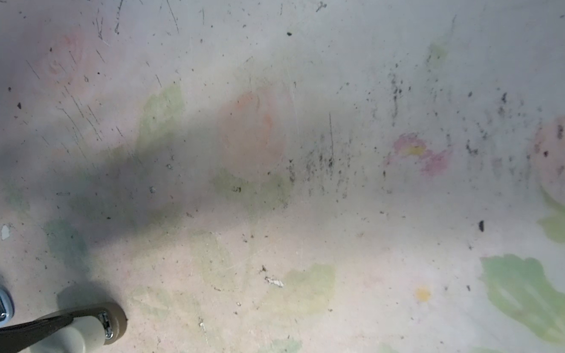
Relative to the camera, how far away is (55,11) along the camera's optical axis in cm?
21.0

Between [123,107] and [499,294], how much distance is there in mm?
245

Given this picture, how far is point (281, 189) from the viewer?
173 mm

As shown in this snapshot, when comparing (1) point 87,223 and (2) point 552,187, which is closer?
(2) point 552,187

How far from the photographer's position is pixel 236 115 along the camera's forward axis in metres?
0.180

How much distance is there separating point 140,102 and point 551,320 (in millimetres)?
258

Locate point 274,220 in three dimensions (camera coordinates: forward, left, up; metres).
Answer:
(0.173, 0.005, -0.026)

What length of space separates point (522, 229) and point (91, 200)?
0.263 meters

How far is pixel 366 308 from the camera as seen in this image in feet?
0.526

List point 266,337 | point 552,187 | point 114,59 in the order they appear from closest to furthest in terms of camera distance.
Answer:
point 552,187 → point 266,337 → point 114,59

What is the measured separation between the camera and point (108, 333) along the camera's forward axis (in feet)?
0.610

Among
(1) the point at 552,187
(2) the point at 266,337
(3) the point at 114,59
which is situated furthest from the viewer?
(3) the point at 114,59

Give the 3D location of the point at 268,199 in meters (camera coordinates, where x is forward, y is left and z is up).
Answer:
(0.174, 0.009, -0.014)

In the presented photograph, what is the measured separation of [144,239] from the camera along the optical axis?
0.626 feet

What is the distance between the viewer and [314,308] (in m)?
0.166

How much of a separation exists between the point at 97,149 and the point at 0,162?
0.322 ft

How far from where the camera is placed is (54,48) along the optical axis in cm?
21.0

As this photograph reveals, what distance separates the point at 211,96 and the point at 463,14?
0.447 ft

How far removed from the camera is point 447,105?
6.19 inches

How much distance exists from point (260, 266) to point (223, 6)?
0.148 metres

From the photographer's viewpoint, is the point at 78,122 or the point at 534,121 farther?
the point at 78,122

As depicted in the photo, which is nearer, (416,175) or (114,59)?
(416,175)

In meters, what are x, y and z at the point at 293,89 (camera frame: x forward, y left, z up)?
(0.173, -0.005, 0.045)
